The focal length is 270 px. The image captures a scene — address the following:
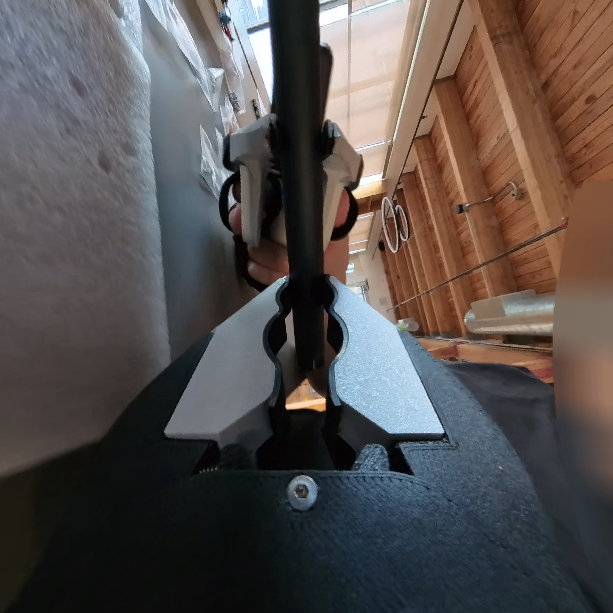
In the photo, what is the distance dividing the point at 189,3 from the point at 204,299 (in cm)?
28.2

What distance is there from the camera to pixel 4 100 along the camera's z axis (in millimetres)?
69

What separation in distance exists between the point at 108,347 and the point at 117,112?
0.320 ft

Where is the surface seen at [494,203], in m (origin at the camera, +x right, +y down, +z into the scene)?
(2.479, -1.365, 3.543)

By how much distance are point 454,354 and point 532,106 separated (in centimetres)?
325.8

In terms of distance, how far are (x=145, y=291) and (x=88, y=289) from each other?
0.023 m

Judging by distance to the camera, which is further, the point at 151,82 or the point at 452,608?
the point at 151,82

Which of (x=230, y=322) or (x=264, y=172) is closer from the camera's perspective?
(x=230, y=322)

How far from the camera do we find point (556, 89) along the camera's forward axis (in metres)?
2.396

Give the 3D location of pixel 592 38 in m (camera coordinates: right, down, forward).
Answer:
(2.183, -2.052, 2.024)

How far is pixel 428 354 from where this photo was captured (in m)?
0.085

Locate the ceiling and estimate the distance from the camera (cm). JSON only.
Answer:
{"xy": [533, 95], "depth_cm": 254.4}

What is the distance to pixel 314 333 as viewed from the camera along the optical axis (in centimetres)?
13.6

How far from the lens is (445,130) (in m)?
3.734

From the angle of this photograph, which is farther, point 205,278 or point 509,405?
point 509,405

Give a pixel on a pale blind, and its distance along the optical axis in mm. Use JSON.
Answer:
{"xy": [364, 95], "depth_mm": 4136}

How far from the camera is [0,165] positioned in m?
0.065

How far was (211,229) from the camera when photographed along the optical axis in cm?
18.5

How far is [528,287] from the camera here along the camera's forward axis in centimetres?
322.1
